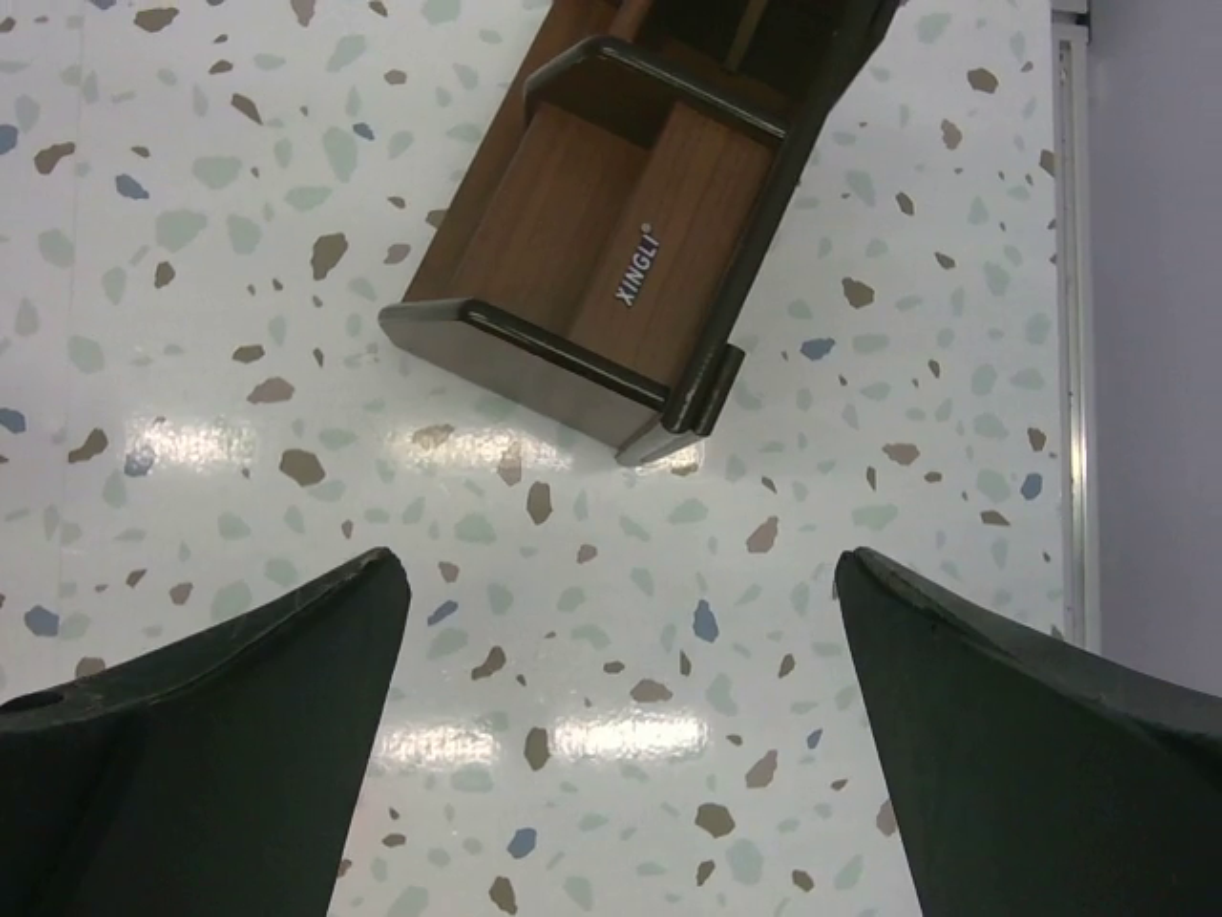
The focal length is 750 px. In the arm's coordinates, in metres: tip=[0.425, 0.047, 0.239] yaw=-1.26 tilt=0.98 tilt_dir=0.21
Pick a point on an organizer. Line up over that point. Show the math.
Organizer: pixel (684, 157)
Going straight down, the gripper lands at: (552, 551)
Offset right in the picture: about 0.035 m
Offset up in the picture: about 0.134 m
Picture right, in the arm's axes = (cos(yaw), sin(yaw)) = (cos(-1.26), sin(-1.26)) = (0.306, -0.952)
Picture up, in the arm's axes = (-sin(yaw), cos(yaw)) = (0.952, 0.306)
Move = offset right * picture right + offset up * picture up = 0.035 * (0.306, -0.952) + 0.134 * (0.952, 0.306) = (0.138, 0.008) m
Goal = tip + move = (0.425, 0.047) + (0.138, 0.008) = (0.563, 0.055) m
Distance to move = sqrt(0.138^2 + 0.008^2) = 0.138 m
Lined up before moving (within 0.02 m)? 0.138 >= 0.02, so no
